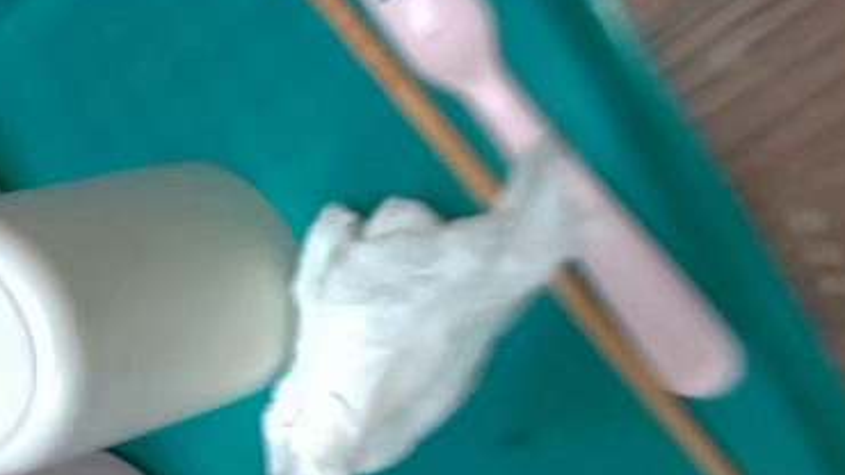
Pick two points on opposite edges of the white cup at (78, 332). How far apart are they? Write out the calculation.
True size ≈ 6.0 cm
Opposite edges: (45, 190), (105, 446)
Size in pixels = √((105 - 45)² + (446 - 190)²) = 263 px
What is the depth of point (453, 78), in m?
0.20
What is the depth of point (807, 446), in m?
0.20
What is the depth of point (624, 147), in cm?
20.1
